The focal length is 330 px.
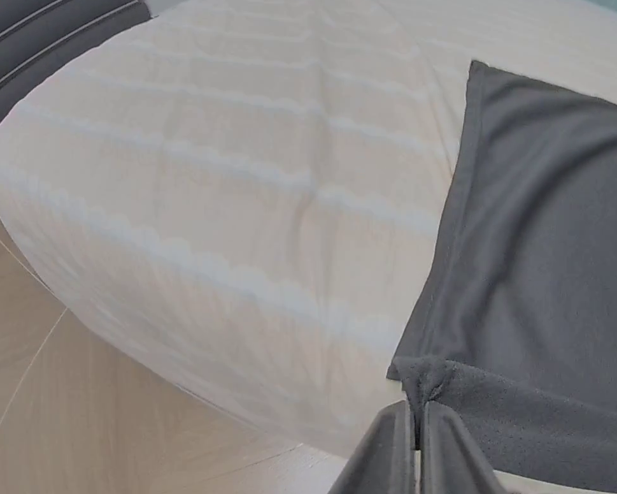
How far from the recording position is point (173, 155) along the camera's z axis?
0.26 m

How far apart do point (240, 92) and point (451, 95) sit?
0.20m

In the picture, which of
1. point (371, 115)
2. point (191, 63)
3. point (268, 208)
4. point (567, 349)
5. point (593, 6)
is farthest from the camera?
point (593, 6)

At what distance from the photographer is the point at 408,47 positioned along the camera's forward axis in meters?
0.34

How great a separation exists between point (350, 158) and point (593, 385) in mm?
212

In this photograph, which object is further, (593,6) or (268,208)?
(593,6)

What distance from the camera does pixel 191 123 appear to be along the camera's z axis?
28.2 cm

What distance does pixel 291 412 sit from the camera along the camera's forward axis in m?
0.22

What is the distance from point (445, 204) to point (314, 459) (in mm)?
468

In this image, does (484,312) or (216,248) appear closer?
(484,312)

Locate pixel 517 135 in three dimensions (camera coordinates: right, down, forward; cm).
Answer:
(17.3, -9.8, 23.3)

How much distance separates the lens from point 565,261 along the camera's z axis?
161 mm

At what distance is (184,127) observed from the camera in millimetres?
280

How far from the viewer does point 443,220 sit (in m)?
0.20

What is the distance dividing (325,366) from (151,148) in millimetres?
219

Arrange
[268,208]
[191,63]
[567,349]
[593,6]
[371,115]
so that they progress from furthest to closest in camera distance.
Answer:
[593,6] → [191,63] → [371,115] → [268,208] → [567,349]

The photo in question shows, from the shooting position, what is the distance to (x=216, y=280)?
199 mm

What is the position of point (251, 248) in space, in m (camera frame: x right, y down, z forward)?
(-0.034, 0.001, 0.202)

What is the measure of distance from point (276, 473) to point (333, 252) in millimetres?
460

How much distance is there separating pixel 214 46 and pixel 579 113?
0.43 meters

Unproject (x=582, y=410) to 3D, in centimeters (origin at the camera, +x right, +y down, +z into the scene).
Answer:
(12.1, 8.0, 10.8)

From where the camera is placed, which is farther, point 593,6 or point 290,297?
point 593,6

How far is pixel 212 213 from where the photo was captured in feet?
0.72
